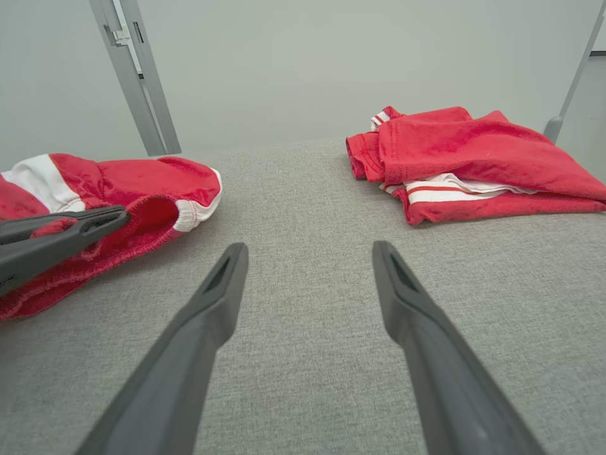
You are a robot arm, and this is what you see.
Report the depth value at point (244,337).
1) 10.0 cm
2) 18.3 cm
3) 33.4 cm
2
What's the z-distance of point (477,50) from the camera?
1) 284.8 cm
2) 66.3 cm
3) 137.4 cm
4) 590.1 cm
2
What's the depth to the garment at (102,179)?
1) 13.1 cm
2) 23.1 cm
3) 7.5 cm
2
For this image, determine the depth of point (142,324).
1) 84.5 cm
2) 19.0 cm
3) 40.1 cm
2
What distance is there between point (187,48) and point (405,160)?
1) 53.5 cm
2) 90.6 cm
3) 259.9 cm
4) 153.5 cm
1
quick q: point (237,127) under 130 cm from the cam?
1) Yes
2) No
1
